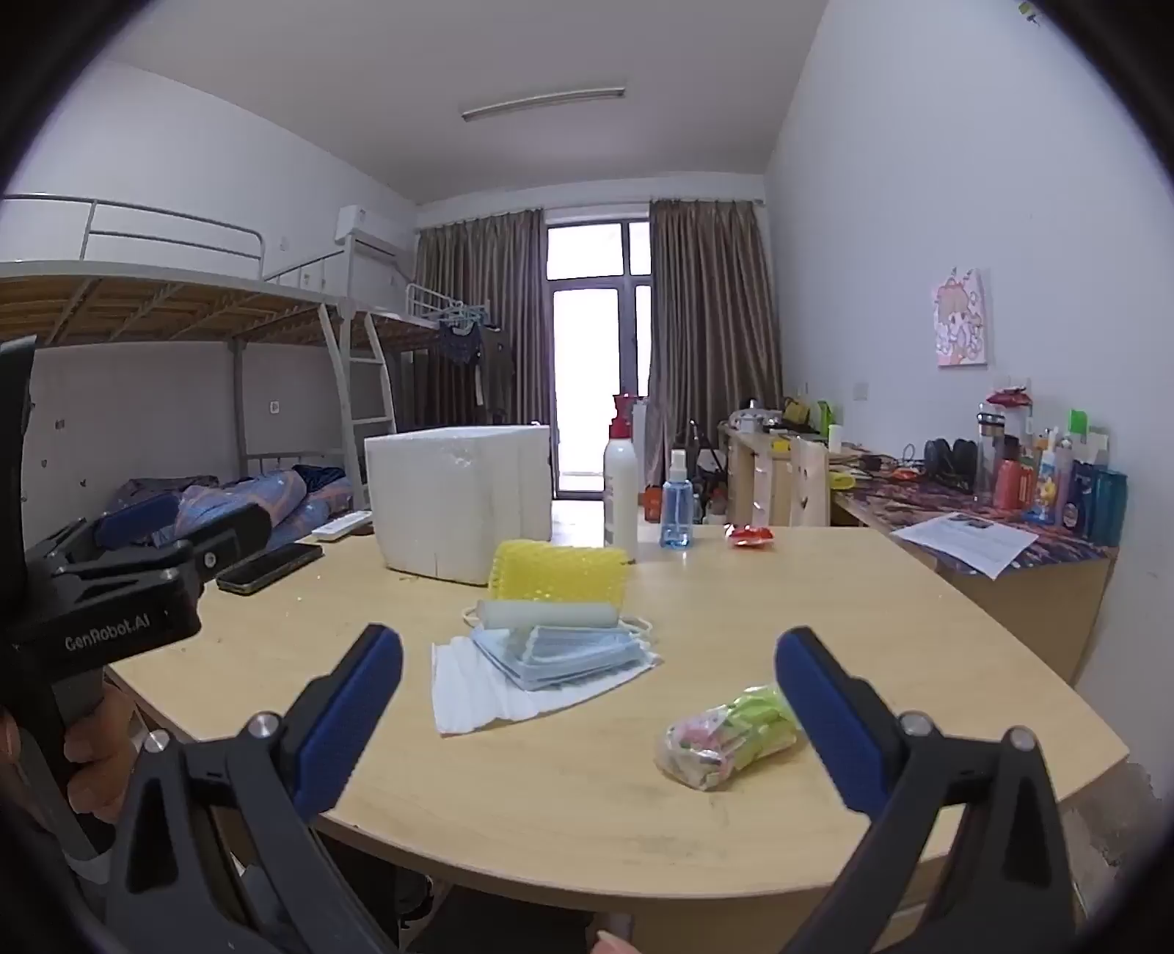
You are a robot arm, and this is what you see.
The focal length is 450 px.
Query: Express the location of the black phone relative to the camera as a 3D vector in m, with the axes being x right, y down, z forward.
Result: -0.407, 0.086, 0.466
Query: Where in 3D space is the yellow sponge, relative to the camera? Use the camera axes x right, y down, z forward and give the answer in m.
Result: -0.018, 0.053, 0.326
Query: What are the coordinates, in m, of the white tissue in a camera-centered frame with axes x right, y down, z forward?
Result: -0.074, 0.133, 0.277
